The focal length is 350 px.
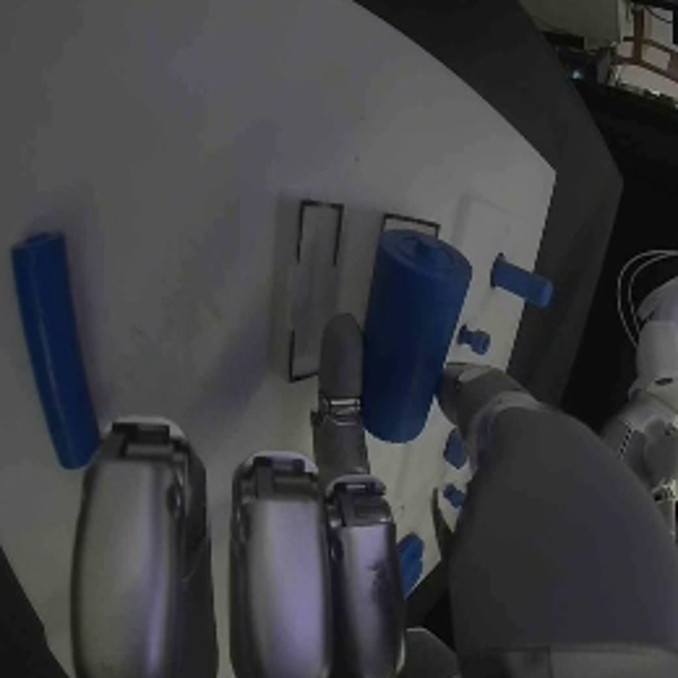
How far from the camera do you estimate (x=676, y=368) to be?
0.255 meters

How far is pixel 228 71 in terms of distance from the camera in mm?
103

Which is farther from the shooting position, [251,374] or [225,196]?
[251,374]

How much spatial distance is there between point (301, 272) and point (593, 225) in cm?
51.0

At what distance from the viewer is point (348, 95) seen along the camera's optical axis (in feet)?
0.436

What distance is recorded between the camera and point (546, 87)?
234 millimetres

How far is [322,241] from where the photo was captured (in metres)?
0.134

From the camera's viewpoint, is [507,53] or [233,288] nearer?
[233,288]

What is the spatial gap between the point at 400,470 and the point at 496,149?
0.619 ft

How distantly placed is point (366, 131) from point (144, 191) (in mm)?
89

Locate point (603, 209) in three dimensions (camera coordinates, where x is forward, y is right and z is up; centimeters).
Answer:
(45.8, 41.3, 19.1)

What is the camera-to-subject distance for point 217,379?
129 mm

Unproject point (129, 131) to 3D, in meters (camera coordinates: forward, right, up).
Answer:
(0.090, -0.061, 0.050)

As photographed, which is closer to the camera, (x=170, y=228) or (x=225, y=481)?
(x=170, y=228)

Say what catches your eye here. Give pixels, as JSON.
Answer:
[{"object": "block", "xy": [410, 337]}]

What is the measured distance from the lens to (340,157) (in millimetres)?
139

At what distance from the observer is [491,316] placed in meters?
0.261

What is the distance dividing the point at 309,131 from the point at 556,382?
584 millimetres
